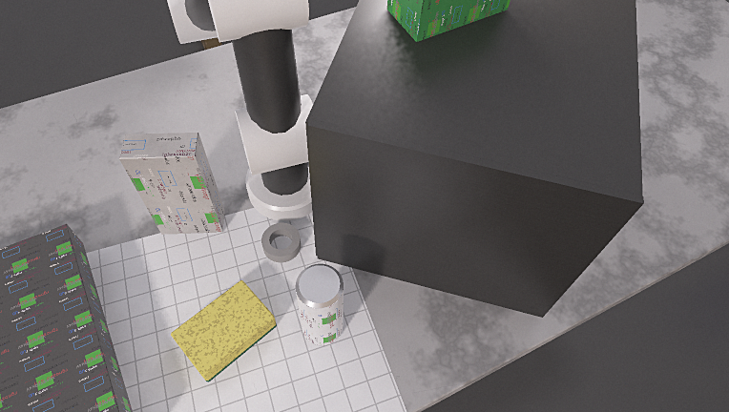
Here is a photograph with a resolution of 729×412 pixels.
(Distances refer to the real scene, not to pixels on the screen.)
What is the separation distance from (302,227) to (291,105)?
0.204 meters

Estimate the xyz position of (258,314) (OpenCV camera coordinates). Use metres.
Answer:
(-0.133, 0.135, 0.662)

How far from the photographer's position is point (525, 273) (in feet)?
2.059

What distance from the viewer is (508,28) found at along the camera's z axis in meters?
0.599

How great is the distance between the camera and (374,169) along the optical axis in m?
0.537

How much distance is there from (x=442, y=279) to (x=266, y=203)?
26.7 cm

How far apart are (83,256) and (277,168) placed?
0.952ft

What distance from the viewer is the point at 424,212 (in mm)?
578

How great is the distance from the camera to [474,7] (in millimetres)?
583

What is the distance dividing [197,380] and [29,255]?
0.267 metres

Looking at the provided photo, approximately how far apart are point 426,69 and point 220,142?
42.0 centimetres

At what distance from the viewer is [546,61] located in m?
0.571

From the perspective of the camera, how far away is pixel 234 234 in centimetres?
76.0

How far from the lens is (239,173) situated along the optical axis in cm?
81.9

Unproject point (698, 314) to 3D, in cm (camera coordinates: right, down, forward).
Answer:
(98.0, 31.7, 155.4)

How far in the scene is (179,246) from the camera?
2.447 ft

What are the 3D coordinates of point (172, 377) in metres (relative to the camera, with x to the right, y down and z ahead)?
(-0.236, 0.210, 0.649)

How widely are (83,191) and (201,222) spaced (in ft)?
0.679
